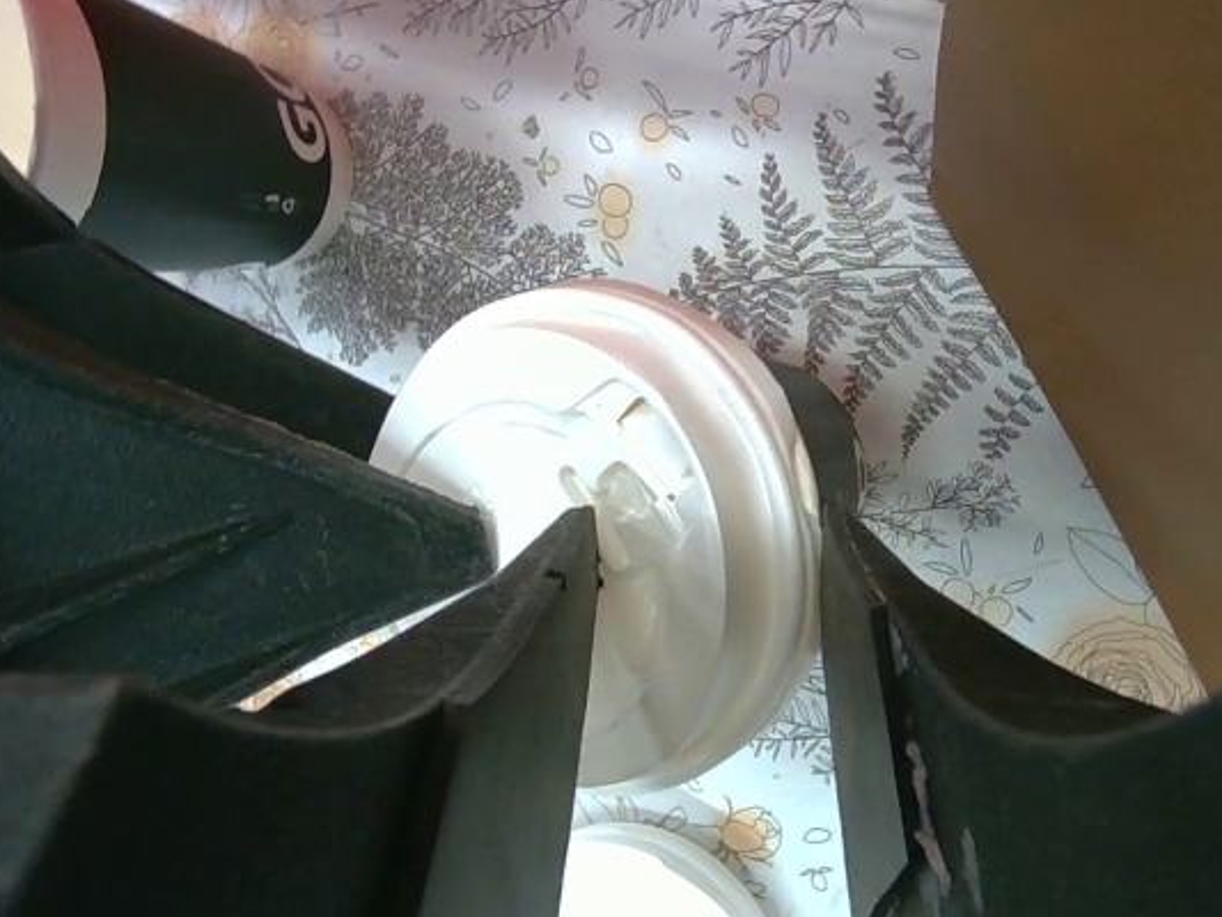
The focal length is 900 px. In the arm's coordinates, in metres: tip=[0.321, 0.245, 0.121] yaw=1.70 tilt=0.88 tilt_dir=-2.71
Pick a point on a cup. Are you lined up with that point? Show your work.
Cup: pixel (191, 157)
Where the gripper would land if it went straight down: (710, 529)
Gap right in the picture ≈ -0.160 m
Gap up in the picture ≈ 0.082 m
Picture right, in the arm's axes = (cos(yaw), sin(yaw)) = (cos(1.70), sin(1.70)) = (-0.129, 0.992)
Picture up, in the arm's axes = (-sin(yaw), cos(yaw)) = (-0.992, -0.129)
Move = gap right × picture right + gap up × picture up = -0.160 × (-0.129, 0.992) + 0.082 × (-0.992, -0.129) = (-0.061, -0.169) m
Target = tip + move = (0.321, 0.245) + (-0.061, -0.169) = (0.260, 0.076) m
Length of the move = √((-0.061)² + (-0.169)²) = 0.180 m
Lined up (within 0.02 m)? 0.180 ≥ 0.02, so no
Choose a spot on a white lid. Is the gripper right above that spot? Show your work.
White lid: pixel (643, 890)
Where the gripper would land if it went straight down: (710, 529)
Gap right in the picture ≈ -0.059 m
Gap up in the picture ≈ -0.130 m
Picture right, in the arm's axes = (cos(yaw), sin(yaw)) = (cos(1.70), sin(1.70)) = (-0.129, 0.992)
Picture up, in the arm's axes = (-sin(yaw), cos(yaw)) = (-0.992, -0.129)
Move = gap right × picture right + gap up × picture up = -0.059 × (-0.129, 0.992) + (-0.130) × (-0.992, -0.129) = (0.137, -0.042) m
Target = tip + move = (0.321, 0.245) + (0.137, -0.042) = (0.458, 0.203) m
Length of the move = √(0.137² + (-0.042)²) = 0.143 m
Lined up (within 0.02 m)? 0.143 ≥ 0.02, so no
